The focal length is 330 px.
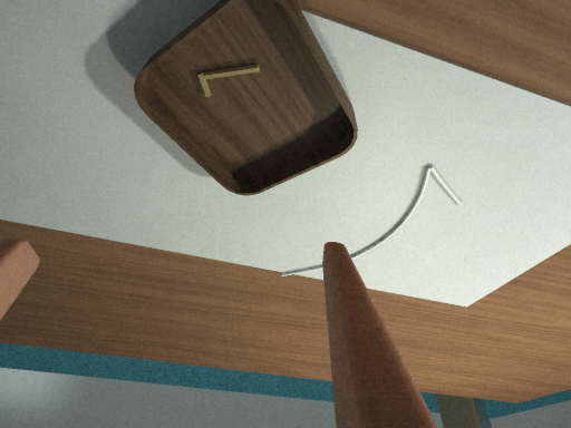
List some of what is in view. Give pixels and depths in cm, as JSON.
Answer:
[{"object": "hex key", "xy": [223, 74], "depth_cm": 24.3}, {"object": "tray", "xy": [250, 108], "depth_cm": 26.9}]

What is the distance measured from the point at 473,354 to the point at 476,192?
51.9 cm

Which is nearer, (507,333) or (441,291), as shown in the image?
(441,291)

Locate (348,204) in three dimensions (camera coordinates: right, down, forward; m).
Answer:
(0.068, -0.010, 0.356)

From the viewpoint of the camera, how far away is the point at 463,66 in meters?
0.244

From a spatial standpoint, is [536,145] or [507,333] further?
[507,333]

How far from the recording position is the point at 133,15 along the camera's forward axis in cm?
22.2

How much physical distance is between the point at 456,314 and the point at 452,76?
17.36 inches

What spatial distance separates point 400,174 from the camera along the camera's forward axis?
0.321m

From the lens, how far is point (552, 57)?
23.8 cm

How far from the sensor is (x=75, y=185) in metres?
0.347

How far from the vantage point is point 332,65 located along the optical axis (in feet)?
0.800

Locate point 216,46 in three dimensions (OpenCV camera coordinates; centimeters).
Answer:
(-4.8, -11.8, 23.3)

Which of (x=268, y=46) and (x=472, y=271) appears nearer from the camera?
(x=268, y=46)

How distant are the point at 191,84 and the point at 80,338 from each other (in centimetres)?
66.6

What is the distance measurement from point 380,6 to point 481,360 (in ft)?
2.518

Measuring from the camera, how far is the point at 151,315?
59.5cm

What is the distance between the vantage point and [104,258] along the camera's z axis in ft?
1.494
